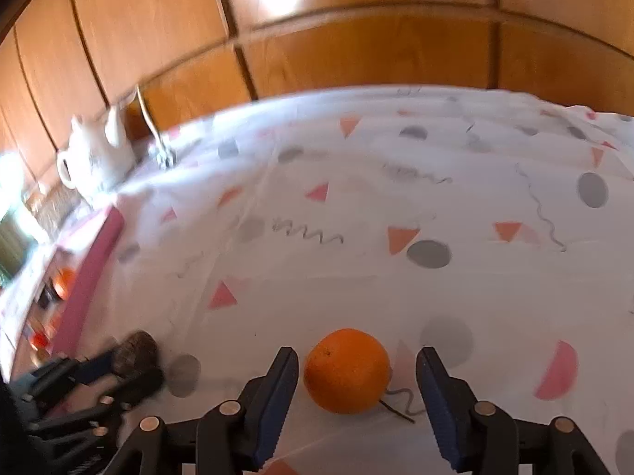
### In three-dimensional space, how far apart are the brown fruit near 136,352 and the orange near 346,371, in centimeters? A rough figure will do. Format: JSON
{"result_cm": 15}

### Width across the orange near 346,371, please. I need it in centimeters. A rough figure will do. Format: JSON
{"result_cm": 4}

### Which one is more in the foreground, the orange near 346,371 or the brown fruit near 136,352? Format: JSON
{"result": "orange"}

